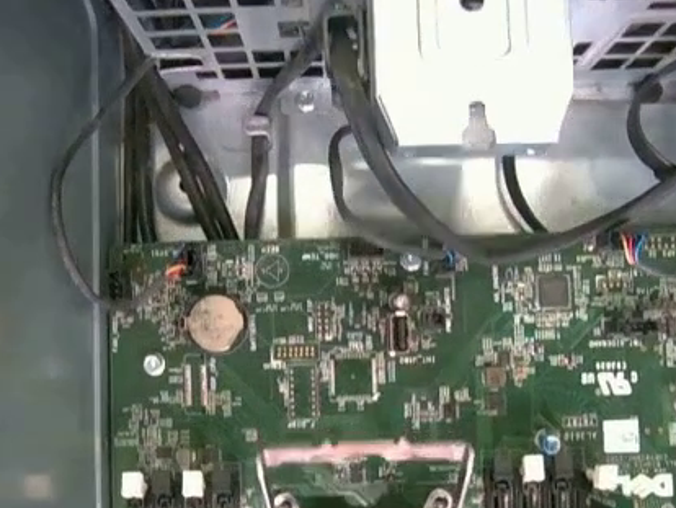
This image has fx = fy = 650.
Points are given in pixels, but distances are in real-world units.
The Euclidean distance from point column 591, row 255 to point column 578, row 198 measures 27 mm.
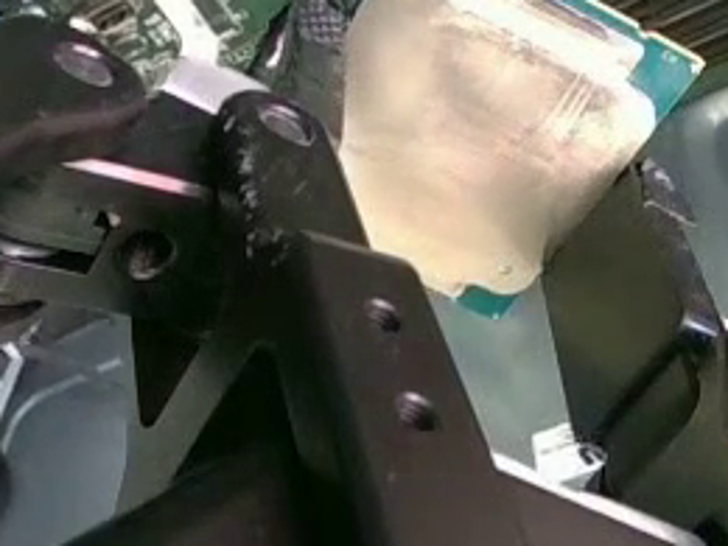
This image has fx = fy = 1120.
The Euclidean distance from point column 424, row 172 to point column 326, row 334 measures 70 mm.
